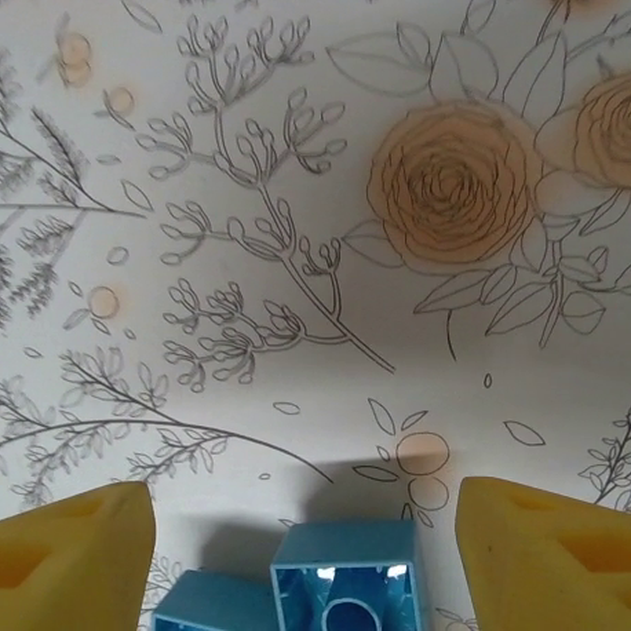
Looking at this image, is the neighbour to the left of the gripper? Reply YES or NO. YES.
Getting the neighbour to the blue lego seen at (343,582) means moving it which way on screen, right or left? right
